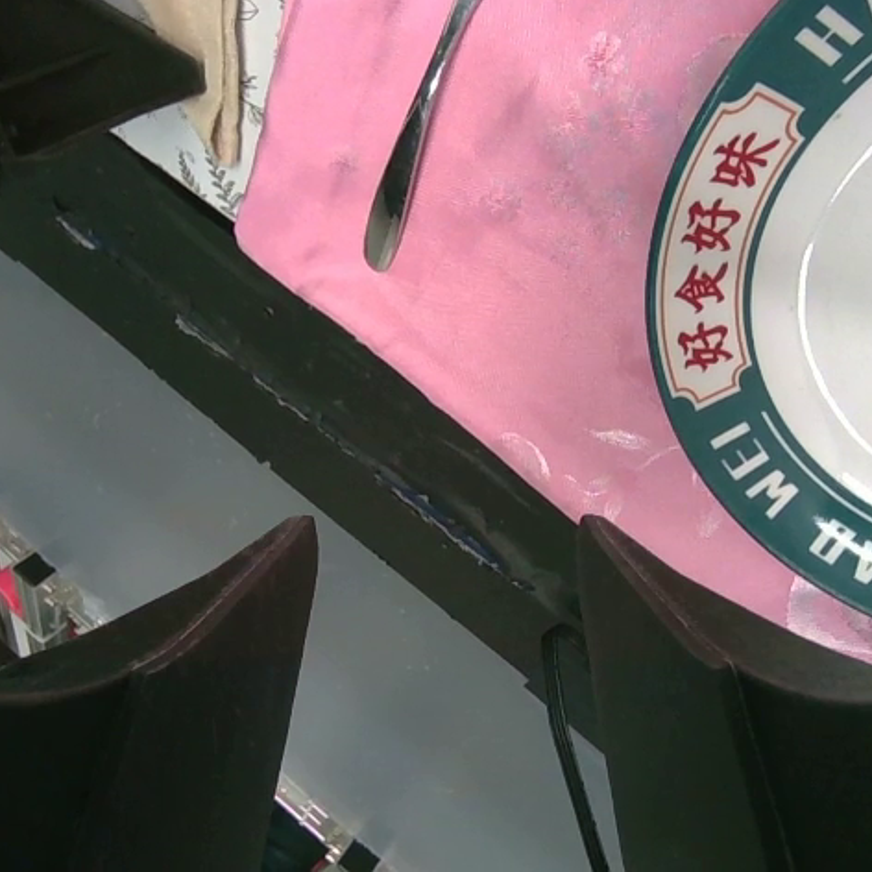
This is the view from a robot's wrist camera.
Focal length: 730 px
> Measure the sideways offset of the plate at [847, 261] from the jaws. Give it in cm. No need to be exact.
That's 10 cm to the right.
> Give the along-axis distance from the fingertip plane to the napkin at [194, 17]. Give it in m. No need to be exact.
Roughly 0.21 m ahead of the tips.
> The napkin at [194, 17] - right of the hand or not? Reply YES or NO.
NO
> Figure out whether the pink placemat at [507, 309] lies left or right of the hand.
For the pink placemat at [507, 309], it's right.
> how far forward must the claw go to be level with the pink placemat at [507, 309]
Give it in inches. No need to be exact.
About 5 in, forward only.
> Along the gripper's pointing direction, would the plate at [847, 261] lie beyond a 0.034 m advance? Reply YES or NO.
YES
